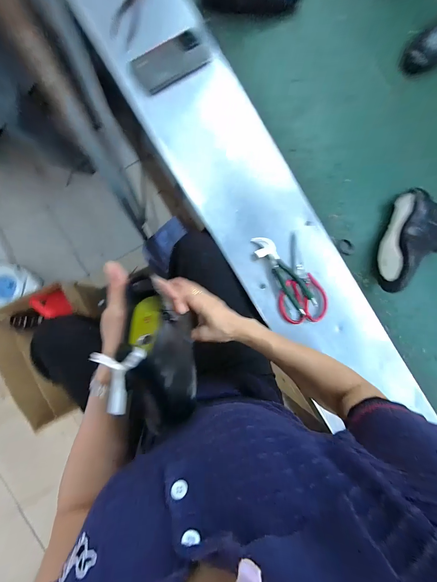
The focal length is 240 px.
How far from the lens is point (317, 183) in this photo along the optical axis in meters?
0.608

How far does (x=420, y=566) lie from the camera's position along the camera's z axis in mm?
135

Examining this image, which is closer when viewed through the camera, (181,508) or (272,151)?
(181,508)

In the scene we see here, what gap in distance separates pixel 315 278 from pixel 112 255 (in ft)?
3.500

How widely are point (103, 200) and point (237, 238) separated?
38.64 inches

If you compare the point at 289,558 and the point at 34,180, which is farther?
the point at 34,180

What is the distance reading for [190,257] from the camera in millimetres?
525

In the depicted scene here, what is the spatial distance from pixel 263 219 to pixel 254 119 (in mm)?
219

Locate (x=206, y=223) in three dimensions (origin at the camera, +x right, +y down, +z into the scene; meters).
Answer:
(-0.026, -0.146, 0.529)

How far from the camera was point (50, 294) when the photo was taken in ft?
2.922

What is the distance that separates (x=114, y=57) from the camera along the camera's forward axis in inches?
20.11

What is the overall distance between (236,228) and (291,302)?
0.203m

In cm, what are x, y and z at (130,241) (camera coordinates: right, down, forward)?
(-46.4, -26.5, 128.7)

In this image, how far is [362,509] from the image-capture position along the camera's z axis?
0.163m

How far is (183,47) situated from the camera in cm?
54.1

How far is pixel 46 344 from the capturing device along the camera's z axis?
0.490 m

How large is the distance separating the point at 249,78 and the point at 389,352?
699 millimetres

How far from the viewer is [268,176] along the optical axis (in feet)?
1.774

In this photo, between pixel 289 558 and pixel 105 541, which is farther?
pixel 105 541

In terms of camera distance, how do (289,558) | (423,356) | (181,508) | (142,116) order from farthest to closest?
1. (423,356)
2. (142,116)
3. (181,508)
4. (289,558)

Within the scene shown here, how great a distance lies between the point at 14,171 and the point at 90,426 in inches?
56.84

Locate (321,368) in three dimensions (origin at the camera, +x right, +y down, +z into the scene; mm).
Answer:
(162, 122, 381)

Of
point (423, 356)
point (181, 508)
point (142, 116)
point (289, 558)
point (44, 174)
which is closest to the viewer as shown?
point (289, 558)
